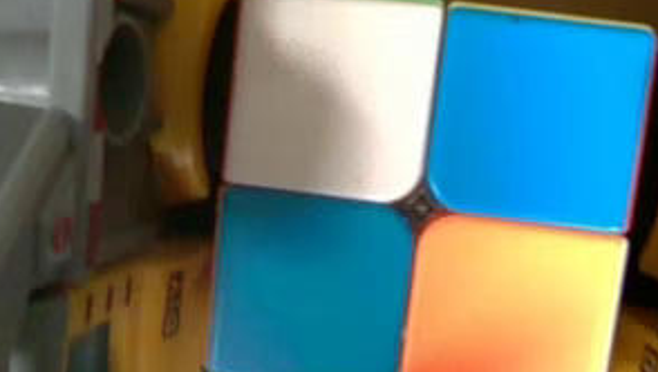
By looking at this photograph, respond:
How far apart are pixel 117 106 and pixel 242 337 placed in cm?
3.2

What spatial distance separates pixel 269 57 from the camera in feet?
0.288

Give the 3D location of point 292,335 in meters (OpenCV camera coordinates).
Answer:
(-0.004, 0.018, 0.090)

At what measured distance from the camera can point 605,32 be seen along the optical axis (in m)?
0.084

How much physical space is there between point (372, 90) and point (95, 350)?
47mm

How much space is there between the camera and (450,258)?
0.285 feet

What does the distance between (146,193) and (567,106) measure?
0.189 ft

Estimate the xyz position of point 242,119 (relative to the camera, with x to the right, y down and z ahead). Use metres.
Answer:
(-0.010, -0.008, 0.089)

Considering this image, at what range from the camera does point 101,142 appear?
0.270 ft

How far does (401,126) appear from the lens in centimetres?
8.6

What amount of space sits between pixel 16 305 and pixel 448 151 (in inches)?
1.95

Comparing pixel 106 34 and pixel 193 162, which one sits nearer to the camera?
pixel 106 34

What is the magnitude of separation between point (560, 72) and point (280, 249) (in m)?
0.040

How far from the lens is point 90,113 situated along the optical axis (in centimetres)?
8.0

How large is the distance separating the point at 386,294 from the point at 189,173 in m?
0.036

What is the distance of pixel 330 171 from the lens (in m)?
0.087

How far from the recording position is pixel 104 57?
8.3cm

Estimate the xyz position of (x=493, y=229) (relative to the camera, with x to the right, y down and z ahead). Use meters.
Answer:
(0.020, 0.005, 0.086)

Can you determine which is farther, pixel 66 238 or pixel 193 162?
pixel 193 162

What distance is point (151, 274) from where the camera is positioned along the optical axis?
0.097m
